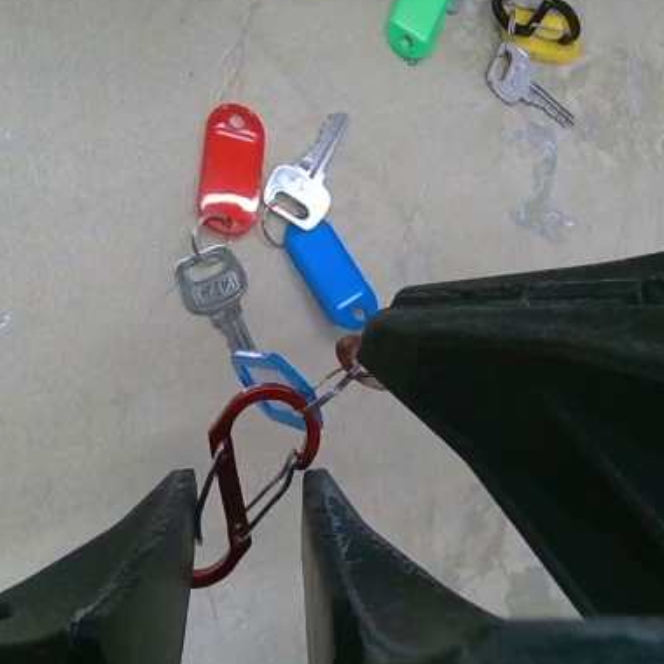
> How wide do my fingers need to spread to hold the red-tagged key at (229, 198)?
2.1 cm
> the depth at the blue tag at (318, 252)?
25.1 cm
